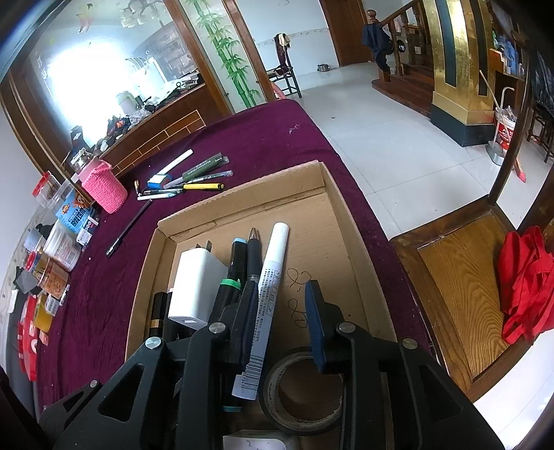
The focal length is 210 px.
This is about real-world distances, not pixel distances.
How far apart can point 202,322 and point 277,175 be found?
13.9 centimetres

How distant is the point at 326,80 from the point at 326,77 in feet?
0.782

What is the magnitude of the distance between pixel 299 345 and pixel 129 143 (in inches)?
50.19

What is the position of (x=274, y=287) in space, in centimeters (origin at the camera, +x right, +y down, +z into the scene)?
(-0.2, 3.9, 15.3)

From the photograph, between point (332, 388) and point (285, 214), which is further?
point (285, 214)

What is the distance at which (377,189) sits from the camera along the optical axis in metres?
1.160

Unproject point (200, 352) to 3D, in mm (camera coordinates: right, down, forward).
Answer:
(-27, 42, 63)

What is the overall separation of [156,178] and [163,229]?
8.56 inches

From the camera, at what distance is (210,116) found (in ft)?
3.138

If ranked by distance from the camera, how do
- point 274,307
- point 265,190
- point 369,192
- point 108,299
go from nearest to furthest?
point 274,307 < point 265,190 < point 108,299 < point 369,192

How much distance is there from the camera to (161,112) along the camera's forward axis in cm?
84.5

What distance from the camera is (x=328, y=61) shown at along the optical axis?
3.216 metres

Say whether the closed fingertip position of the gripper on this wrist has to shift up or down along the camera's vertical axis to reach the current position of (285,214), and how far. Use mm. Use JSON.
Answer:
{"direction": "up", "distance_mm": 55}

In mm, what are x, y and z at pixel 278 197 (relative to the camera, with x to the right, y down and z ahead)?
(1, -36, 208)

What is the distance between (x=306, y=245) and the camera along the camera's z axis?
17.8cm

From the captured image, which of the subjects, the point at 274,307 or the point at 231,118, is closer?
the point at 274,307

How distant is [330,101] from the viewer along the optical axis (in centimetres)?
217.1

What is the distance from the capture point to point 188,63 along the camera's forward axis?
757mm

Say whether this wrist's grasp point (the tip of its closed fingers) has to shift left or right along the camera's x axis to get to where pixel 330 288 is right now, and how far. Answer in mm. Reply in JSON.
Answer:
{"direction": "right", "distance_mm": 37}

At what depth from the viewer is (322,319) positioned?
8.3cm

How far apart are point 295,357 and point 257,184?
150 millimetres

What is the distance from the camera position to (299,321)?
14.2cm

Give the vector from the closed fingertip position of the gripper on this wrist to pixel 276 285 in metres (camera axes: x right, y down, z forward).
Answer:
(-0.003, 0.001, 0.025)

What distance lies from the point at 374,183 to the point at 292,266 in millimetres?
1230

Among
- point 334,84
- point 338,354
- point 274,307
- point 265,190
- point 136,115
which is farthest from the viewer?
point 334,84

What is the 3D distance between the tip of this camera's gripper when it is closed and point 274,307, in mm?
31

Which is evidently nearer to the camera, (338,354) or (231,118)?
(338,354)
